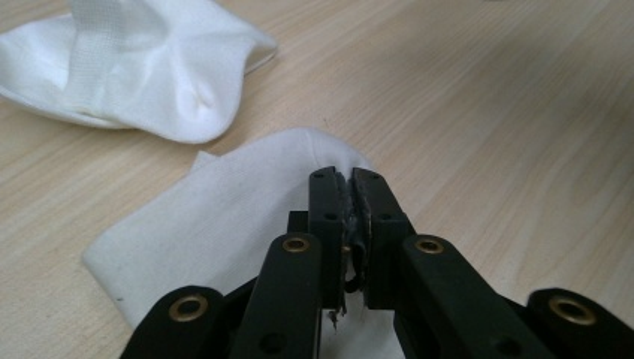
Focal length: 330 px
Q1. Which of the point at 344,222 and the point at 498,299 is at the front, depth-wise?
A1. point at 498,299

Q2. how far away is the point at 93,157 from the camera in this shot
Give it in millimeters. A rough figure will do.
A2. 125

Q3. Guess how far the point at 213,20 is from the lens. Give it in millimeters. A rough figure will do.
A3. 150

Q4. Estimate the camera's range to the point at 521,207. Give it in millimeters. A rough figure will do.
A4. 132

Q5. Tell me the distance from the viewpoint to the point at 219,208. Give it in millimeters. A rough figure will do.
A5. 95

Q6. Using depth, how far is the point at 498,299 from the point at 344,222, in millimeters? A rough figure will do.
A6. 40

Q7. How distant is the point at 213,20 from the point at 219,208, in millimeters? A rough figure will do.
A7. 102

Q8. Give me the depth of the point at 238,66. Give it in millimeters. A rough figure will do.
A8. 128

